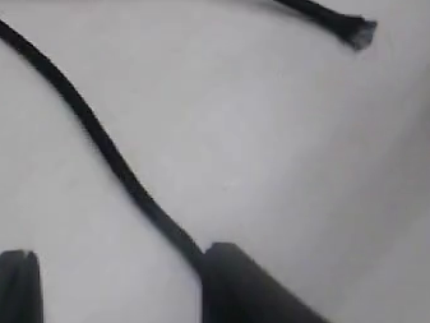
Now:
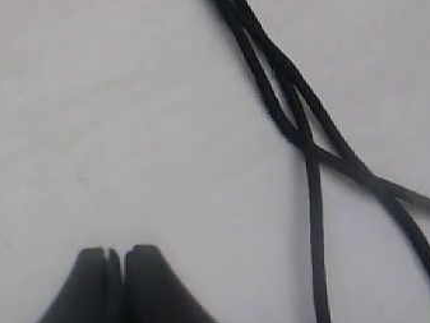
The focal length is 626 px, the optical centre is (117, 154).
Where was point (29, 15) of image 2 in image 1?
out of view
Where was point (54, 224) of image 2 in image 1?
out of view
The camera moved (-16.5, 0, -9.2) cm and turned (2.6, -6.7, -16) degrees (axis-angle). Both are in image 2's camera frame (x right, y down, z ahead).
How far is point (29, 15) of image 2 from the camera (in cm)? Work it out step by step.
Same point in image 1: out of view, so can't triangulate
Depth by eye ≈ 39.2 cm
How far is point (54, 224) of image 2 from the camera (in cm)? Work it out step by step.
Same point in image 1: out of view, so can't triangulate
Depth by eye ≈ 33.5 cm
